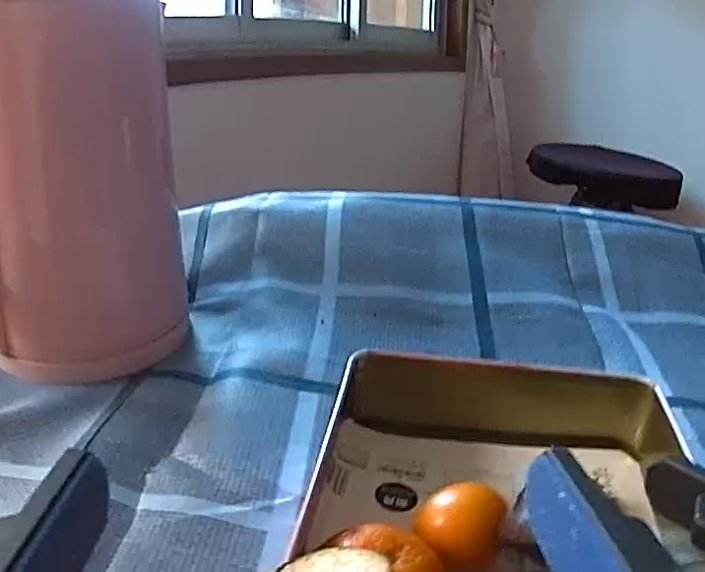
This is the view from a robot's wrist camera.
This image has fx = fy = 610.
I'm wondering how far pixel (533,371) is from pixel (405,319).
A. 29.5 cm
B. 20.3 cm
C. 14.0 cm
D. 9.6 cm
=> C. 14.0 cm
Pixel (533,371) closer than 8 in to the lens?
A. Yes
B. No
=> B. No
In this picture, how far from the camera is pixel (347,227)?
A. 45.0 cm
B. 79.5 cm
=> A. 45.0 cm
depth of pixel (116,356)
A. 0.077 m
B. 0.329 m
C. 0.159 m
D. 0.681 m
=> B. 0.329 m
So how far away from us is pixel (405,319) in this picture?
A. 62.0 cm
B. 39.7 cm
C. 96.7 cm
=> B. 39.7 cm
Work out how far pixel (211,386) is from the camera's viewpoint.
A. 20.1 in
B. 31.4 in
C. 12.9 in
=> C. 12.9 in
